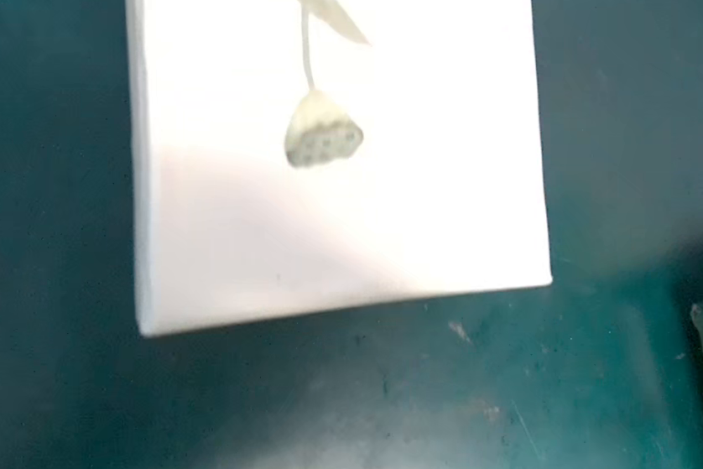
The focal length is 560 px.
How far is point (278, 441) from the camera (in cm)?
13.7
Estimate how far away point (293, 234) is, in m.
0.106
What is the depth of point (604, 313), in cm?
18.1
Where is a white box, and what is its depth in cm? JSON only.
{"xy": [338, 149], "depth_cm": 11.2}
